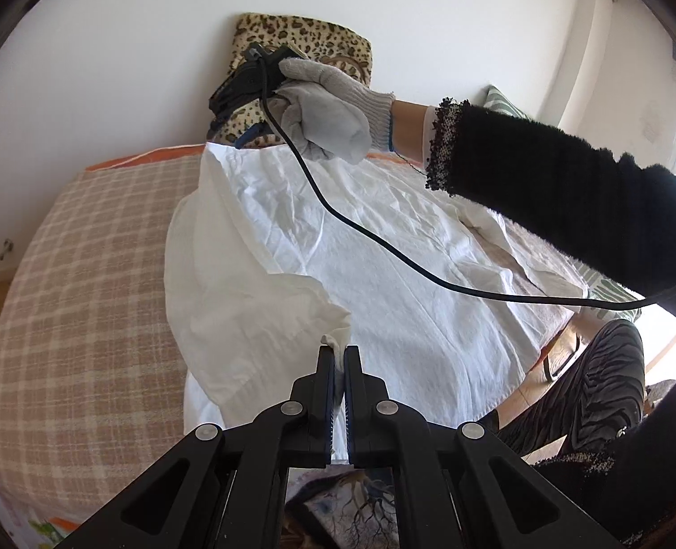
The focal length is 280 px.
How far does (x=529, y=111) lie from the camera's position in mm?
931

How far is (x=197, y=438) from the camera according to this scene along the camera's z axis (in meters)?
0.06

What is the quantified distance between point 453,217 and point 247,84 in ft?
1.40

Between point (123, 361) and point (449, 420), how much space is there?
0.28 m

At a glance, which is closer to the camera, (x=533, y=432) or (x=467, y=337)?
(x=467, y=337)

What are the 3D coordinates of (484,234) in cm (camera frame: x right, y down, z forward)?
(29.2, -8.3, 49.4)

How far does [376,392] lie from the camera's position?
0.09m

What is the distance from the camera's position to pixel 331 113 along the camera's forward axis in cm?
21.6

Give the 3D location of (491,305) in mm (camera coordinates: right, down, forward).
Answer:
(208, 41, 330)

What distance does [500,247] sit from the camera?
482 millimetres

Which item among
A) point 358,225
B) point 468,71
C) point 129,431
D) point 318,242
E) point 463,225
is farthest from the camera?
point 468,71

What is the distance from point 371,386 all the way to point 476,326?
246 mm

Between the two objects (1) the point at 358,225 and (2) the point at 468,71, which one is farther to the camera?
(2) the point at 468,71

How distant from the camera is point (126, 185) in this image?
1.129ft

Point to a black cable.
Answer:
(384, 242)

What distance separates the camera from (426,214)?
1.505ft

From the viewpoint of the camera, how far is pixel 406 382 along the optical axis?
0.22 m

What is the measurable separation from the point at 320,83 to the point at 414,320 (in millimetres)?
258
